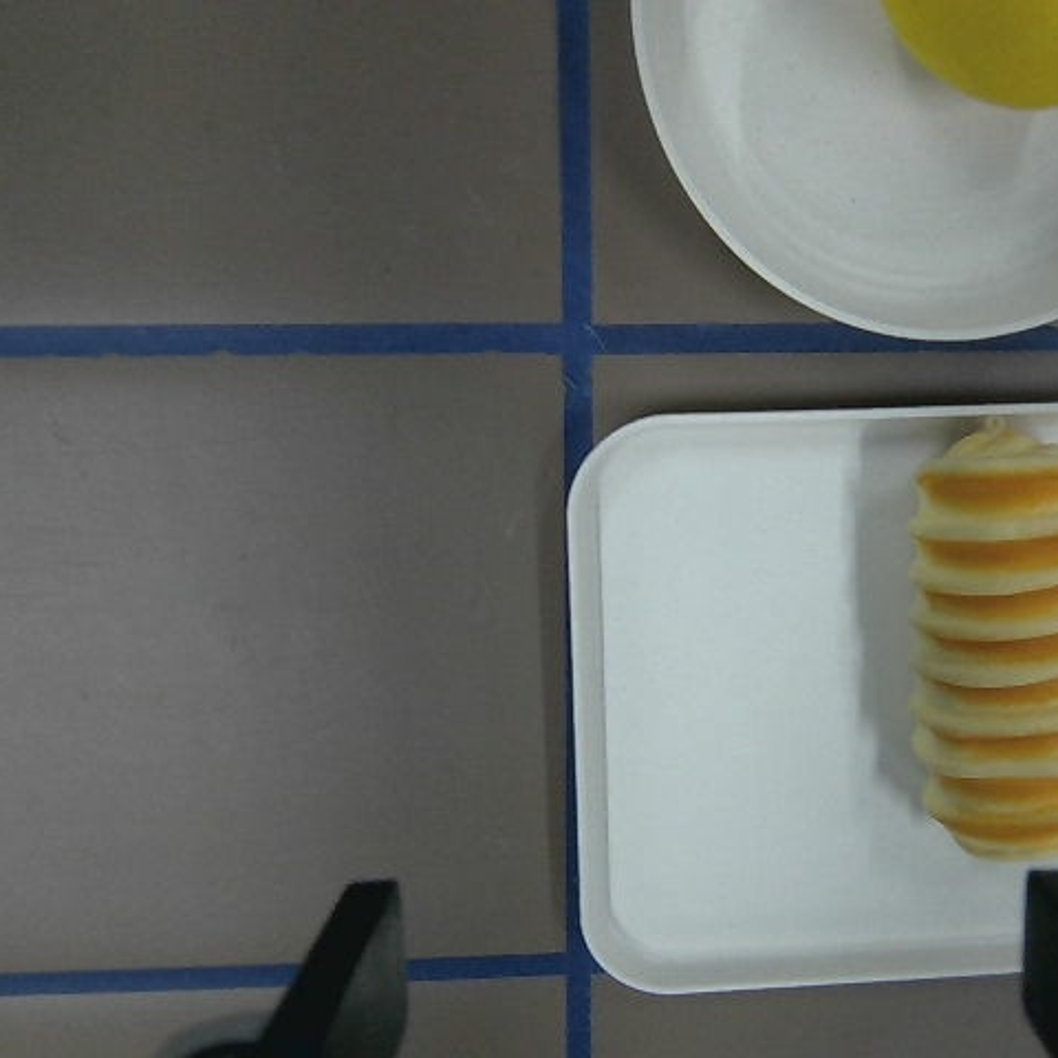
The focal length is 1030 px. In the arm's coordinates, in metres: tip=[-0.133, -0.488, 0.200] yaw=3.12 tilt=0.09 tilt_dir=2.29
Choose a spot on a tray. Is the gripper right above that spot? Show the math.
Tray: pixel (761, 847)
Where the gripper would land: (628, 589)
Error right in the image ≈ 0.048 m
Error up in the image ≈ -0.104 m
Image right, in the arm's axes = (cos(yaw), sin(yaw)) = (cos(3.12), sin(3.12)) = (-1.000, 0.022)
Image up, in the arm's axes = (-sin(yaw), cos(yaw)) = (-0.022, -1.000)
Move = error right × image right + error up × image up = 0.048 × (-1.000, 0.022) + (-0.104) × (-0.022, -1.000) = (-0.046, 0.105) m
Goal = tip + move = (-0.133, -0.488) + (-0.046, 0.105) = (-0.179, -0.383) m
Length of the move = √((-0.046)² + 0.105²) = 0.115 m
Lined up (within 0.02 m)? 0.115 ≥ 0.02, so no
